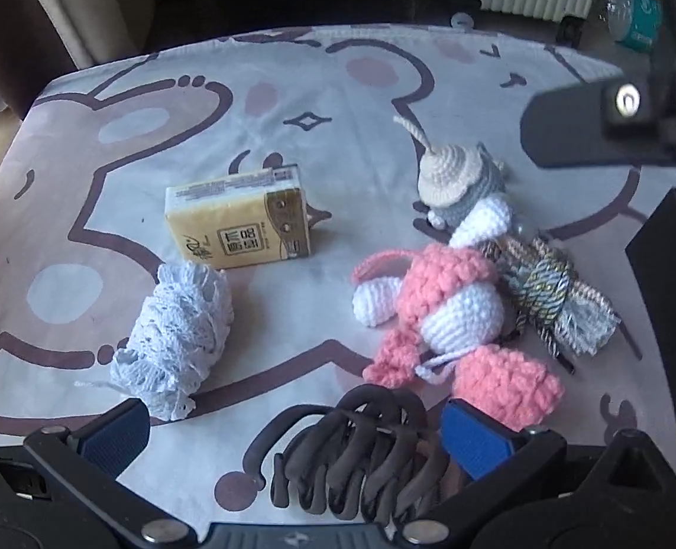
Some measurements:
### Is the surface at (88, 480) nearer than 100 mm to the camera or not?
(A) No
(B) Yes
B

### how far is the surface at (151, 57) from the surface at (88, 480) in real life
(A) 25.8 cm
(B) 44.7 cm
B

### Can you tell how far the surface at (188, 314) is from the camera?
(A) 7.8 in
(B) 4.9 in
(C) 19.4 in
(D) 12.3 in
A

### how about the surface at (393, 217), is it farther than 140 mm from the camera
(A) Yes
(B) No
A

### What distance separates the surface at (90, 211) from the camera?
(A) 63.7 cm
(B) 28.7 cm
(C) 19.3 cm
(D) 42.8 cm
B

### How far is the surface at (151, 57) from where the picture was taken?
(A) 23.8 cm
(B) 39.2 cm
B

